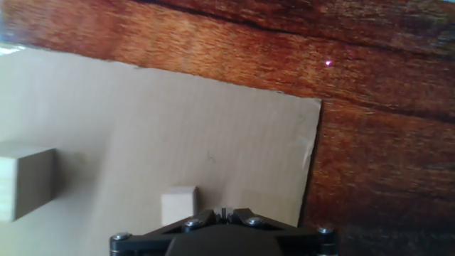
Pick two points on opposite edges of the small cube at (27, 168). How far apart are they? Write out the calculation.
Actual size ≈ 7.0 cm
Edge pixels: (27, 144), (27, 213)
Apparent size = 213 − 144 = 69 px
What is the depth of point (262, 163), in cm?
33.6
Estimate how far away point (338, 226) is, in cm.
34.2
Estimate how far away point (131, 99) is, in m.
0.335
